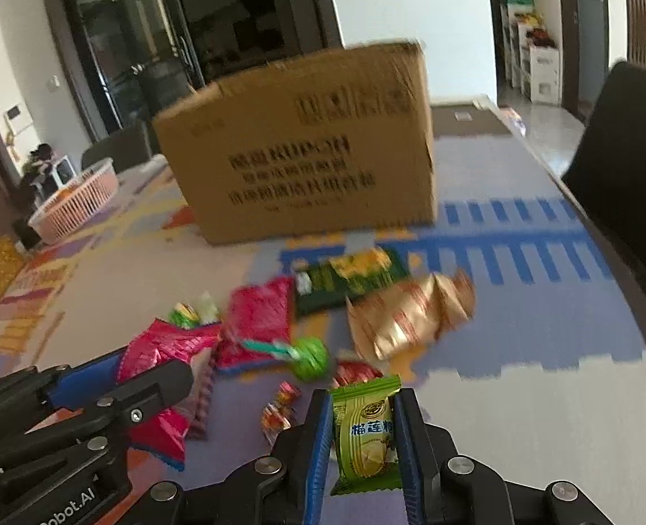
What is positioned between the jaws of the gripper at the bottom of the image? A small green and yellow packet
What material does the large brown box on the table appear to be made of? Corrugated cardboard
Next, the distance between the box at (301, 153) and the spot at (464, 203). About 158 millimetres
For this image, is the spot at (464, 203) less than 700 millimetres away from the camera? Yes
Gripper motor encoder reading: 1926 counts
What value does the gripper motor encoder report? 1926 counts
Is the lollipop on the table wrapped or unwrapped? The lollipop appears to be wrapped in green packaging.
